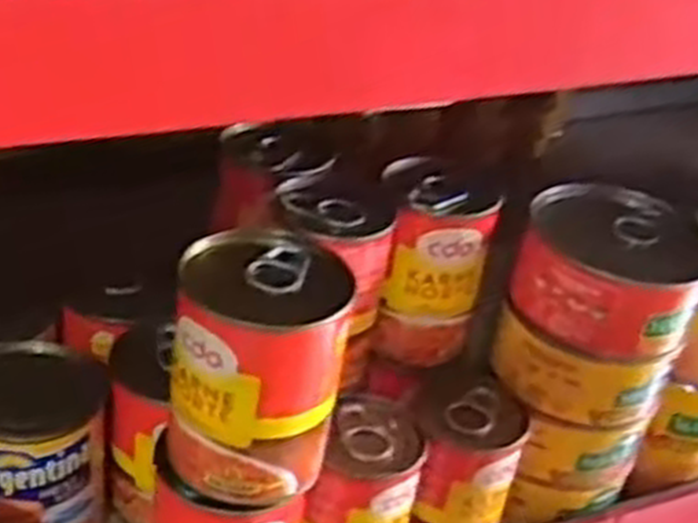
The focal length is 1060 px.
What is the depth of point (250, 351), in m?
0.386
